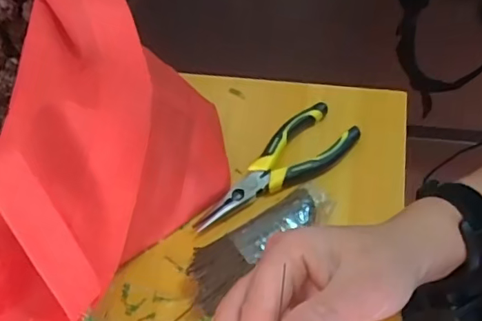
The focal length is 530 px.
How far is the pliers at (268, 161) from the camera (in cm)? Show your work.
Edges: (197, 232), (326, 103)
Real size across the line of sight ≈ 15.5 cm
Apparent size = √((326 − 197)² + (232 − 103)²) = 182 px
Distance from the camera = focal length × real size ÷ apparent size = 530 × 15.5 ÷ 182 = 45.1 cm
